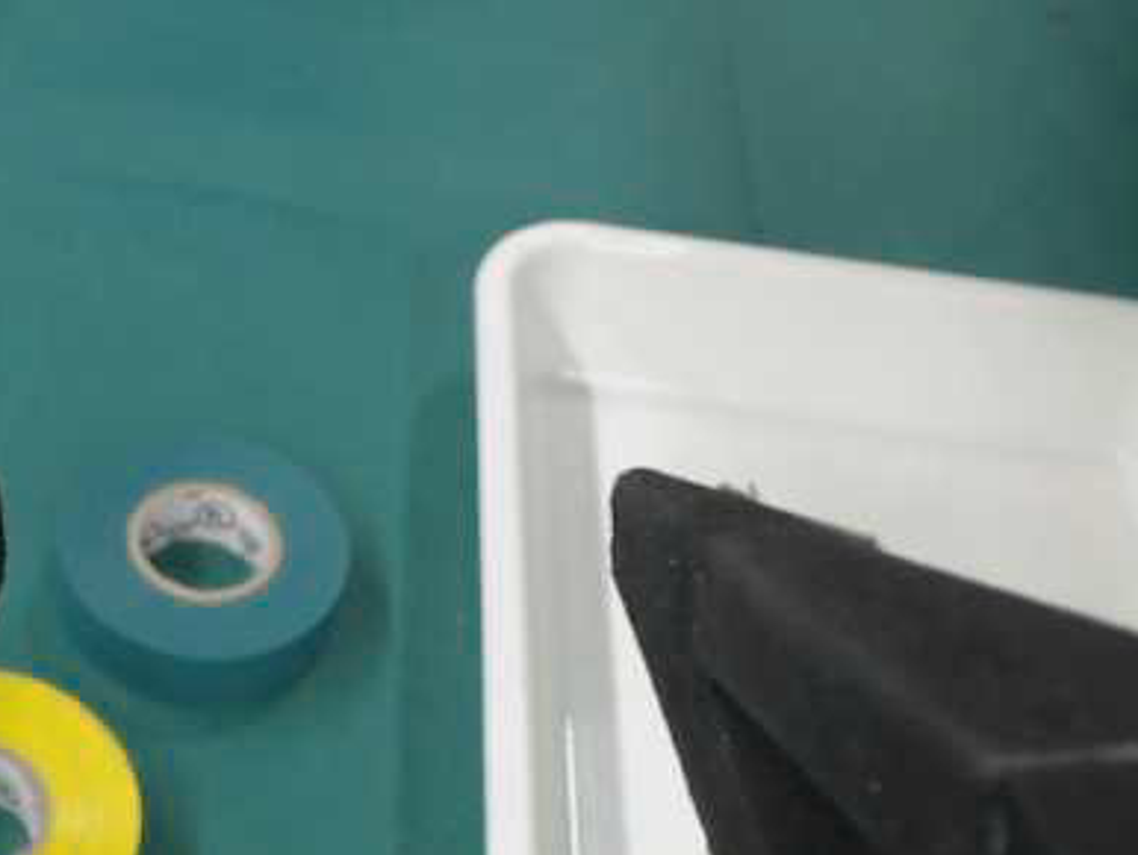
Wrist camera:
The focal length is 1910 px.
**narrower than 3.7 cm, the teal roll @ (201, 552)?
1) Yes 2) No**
2

